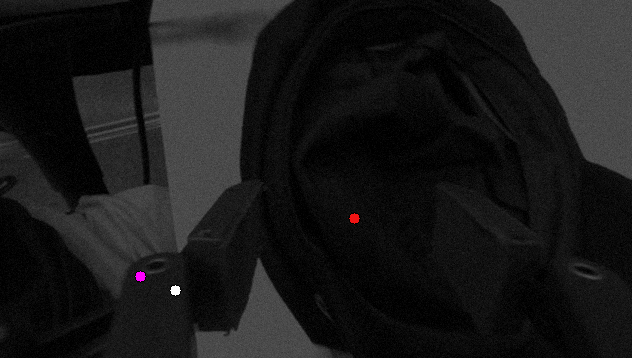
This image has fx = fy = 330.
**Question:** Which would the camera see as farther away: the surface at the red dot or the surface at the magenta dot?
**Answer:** The surface at the red dot

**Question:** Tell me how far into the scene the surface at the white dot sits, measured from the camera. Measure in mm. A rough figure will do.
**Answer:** 57 millimetres

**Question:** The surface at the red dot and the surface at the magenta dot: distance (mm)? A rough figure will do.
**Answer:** 107 millimetres

